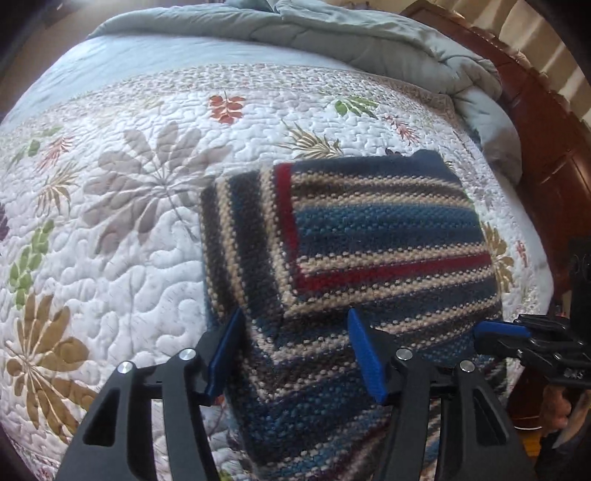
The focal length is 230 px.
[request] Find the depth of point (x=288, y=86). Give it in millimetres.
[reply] 336 millimetres
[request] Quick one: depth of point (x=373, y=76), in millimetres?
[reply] 460 millimetres
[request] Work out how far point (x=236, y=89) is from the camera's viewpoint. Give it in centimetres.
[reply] 30.0 centimetres
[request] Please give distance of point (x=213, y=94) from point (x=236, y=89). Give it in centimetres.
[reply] 4.4 centimetres
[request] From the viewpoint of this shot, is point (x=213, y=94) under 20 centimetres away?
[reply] no
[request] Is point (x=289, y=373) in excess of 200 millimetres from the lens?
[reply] no
